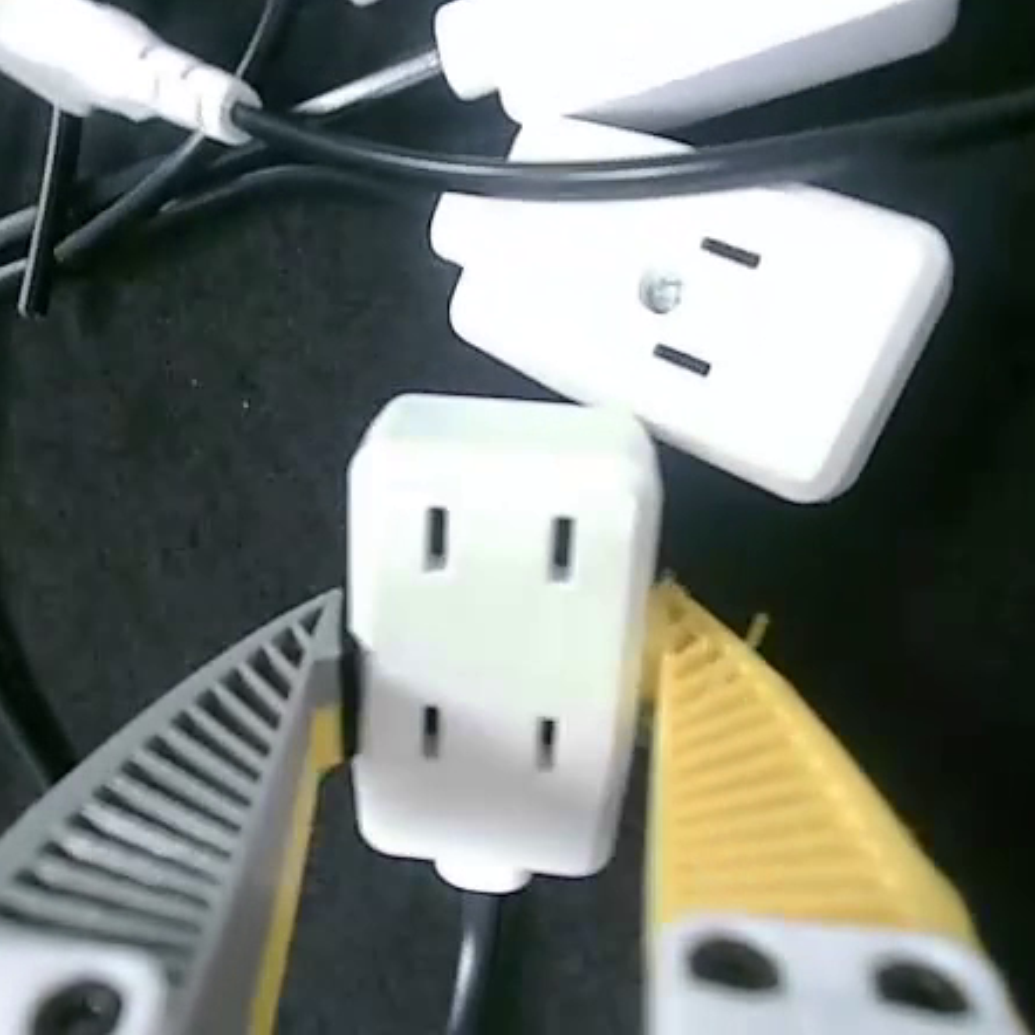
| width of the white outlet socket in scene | 3 cm |
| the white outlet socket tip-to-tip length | 6 cm |
